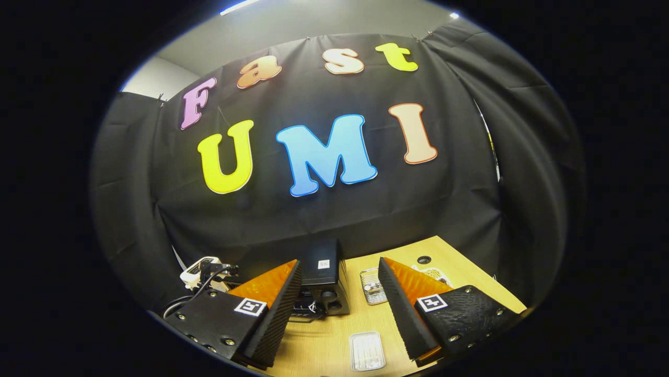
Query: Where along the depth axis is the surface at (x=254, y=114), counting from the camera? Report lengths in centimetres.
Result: 54.9 cm
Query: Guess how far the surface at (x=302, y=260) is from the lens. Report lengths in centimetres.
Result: 41.8 cm
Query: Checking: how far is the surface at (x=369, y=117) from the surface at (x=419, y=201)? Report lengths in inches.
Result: 16.7 in
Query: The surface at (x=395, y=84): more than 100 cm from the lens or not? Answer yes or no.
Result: no
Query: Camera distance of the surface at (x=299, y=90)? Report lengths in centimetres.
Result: 53.8 cm
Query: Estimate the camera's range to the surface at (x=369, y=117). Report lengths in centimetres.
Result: 56.2 cm
